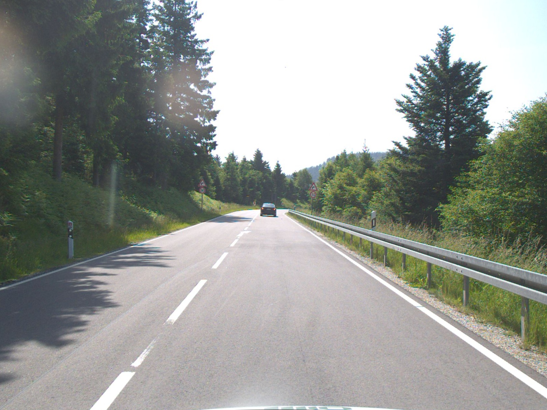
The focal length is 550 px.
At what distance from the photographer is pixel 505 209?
905 inches

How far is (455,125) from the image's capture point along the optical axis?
35650mm

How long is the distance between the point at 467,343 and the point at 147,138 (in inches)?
1812

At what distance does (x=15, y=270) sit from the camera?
12.1 m

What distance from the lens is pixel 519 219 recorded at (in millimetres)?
19584

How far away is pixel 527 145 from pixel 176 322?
16887mm

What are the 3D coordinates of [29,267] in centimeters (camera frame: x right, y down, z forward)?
(-571, 139, 1298)

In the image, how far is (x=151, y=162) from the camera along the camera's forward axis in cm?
5320

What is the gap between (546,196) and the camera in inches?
747

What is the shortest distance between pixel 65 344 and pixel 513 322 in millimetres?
5555

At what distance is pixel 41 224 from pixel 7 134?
13.7ft

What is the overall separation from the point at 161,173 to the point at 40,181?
29.7 meters

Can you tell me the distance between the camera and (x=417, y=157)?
3485 centimetres

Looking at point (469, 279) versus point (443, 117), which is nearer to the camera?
point (469, 279)

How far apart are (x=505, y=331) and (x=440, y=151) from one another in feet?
100

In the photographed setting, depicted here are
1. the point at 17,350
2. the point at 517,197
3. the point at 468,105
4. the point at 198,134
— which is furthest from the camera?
the point at 198,134

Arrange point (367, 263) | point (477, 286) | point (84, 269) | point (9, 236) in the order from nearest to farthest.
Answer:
point (477, 286) < point (84, 269) < point (367, 263) < point (9, 236)

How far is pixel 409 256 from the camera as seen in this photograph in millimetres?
13202

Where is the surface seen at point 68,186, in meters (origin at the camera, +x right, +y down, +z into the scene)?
(-9.71, -0.83, 26.31)

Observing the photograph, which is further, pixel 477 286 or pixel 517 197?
pixel 517 197

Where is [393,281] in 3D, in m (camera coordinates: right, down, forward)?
(2.40, 1.45, 11.02)

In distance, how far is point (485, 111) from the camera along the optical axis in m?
36.9
